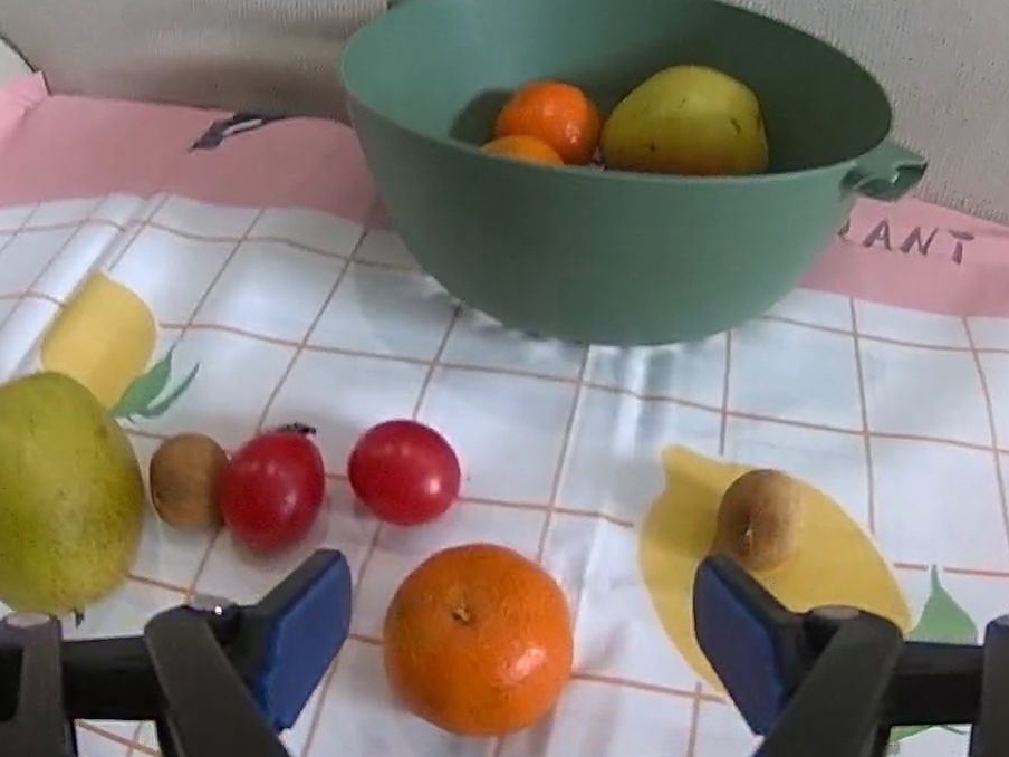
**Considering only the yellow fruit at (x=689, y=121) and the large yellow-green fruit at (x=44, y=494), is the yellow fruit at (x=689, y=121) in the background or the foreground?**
the background

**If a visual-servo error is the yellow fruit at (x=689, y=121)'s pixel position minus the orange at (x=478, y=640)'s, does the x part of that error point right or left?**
right

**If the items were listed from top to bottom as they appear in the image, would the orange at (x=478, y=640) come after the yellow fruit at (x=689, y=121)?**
yes

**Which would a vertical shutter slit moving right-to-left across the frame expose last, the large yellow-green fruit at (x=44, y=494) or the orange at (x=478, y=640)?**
the large yellow-green fruit

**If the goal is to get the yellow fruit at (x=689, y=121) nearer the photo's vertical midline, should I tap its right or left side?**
right

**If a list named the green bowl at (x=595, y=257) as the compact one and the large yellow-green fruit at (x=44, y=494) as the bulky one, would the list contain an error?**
yes

